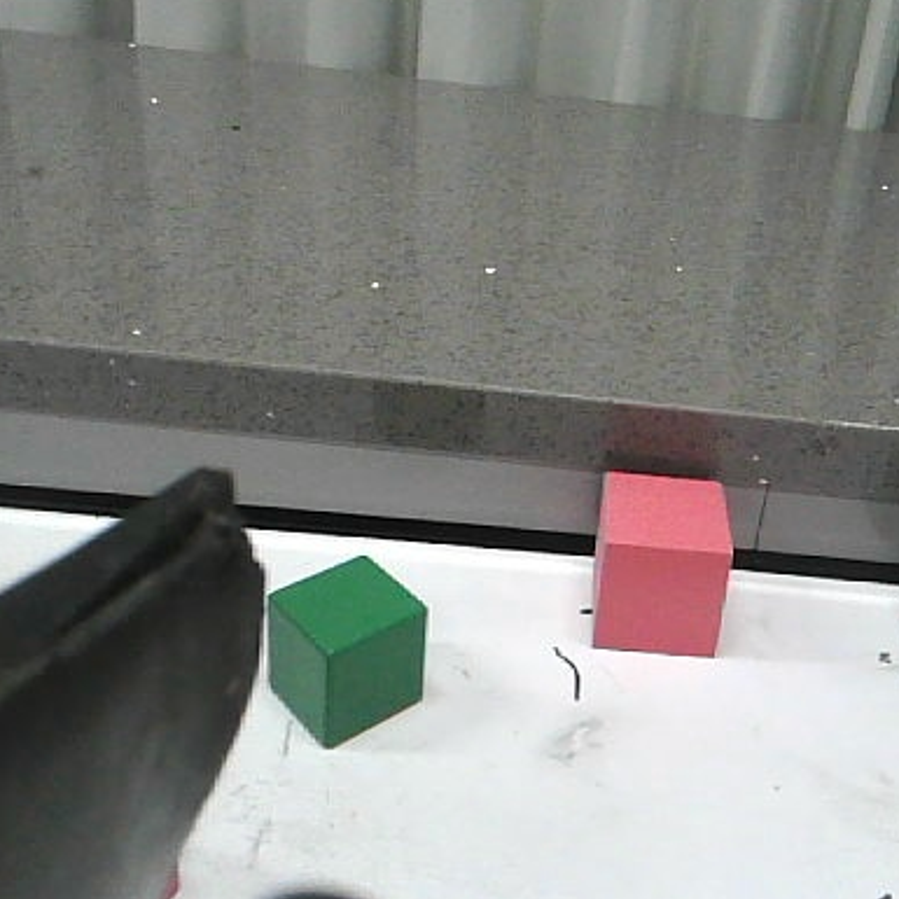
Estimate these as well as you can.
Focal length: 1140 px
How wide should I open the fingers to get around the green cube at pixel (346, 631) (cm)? 7.5 cm
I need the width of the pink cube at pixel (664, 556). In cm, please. 6.1 cm
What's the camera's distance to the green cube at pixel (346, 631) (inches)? 18.2 in
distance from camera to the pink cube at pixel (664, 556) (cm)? 52.0 cm
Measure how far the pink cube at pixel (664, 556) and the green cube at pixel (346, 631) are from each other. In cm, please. 14.3 cm
